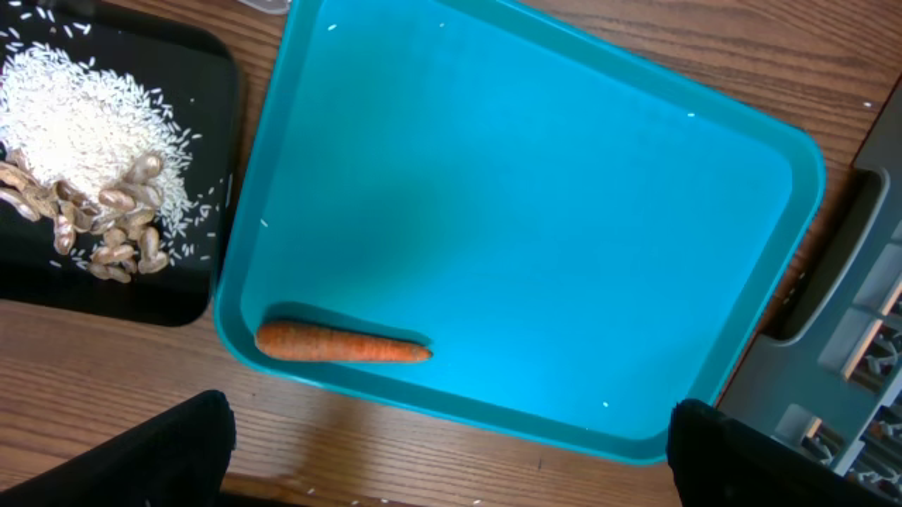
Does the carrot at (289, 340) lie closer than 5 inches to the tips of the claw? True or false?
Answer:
False
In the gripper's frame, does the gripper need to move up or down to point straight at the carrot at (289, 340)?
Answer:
Down
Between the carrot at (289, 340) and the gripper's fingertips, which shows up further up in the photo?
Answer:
The carrot at (289, 340)
